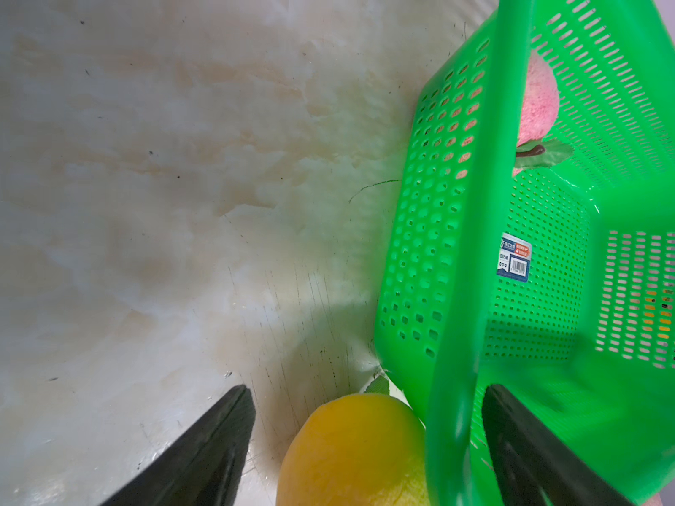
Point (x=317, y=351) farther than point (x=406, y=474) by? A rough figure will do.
~2 inches

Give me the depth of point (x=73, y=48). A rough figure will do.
~4 inches

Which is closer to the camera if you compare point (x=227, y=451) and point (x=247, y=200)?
Point (x=227, y=451)

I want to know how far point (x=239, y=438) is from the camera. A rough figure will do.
~4 inches

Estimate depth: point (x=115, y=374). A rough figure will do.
~5 inches

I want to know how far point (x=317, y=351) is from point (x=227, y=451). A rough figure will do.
~3 inches

